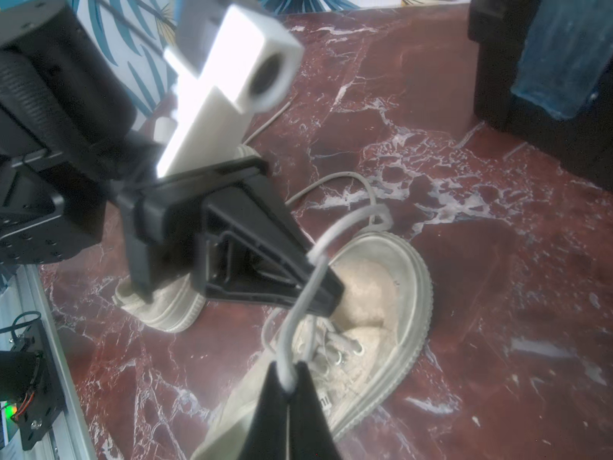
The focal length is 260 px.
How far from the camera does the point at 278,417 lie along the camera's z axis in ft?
0.23

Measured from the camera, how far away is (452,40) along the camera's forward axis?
34.0cm

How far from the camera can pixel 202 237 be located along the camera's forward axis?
134 millimetres

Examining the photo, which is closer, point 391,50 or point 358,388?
point 358,388

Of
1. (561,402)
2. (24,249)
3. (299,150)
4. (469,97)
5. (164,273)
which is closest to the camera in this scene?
(164,273)

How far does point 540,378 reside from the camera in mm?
198

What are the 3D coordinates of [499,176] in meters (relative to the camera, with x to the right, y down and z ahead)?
(0.180, -0.047, 0.258)

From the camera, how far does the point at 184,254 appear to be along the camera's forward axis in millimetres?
140

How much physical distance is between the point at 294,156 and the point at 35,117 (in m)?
0.28

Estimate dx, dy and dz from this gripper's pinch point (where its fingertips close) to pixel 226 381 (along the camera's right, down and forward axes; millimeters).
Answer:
(-80, 104, 181)

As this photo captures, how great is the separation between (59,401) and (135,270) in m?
0.40

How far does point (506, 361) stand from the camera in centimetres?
20.7

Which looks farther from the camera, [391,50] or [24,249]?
[391,50]

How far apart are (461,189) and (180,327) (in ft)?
1.12

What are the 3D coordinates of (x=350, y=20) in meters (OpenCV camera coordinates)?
(0.072, -0.328, 0.435)

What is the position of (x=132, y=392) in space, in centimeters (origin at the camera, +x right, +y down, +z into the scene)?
(-22.3, 19.3, 31.4)

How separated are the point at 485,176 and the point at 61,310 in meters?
0.66

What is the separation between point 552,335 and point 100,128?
1.083ft

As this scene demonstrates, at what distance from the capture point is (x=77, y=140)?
134 mm

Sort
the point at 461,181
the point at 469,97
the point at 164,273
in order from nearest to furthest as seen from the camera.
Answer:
the point at 164,273 < the point at 461,181 < the point at 469,97

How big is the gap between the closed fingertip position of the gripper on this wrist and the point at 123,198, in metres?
0.10

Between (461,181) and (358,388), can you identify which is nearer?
(358,388)

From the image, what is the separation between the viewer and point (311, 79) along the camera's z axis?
41.3cm

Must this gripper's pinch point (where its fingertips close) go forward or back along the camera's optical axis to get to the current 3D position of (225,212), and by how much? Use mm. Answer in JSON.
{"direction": "forward", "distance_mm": 28}

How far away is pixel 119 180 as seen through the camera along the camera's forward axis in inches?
6.15

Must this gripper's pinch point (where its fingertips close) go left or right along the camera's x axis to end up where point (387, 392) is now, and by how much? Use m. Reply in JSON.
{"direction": "right", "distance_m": 0.070}

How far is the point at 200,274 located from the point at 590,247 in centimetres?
28.7
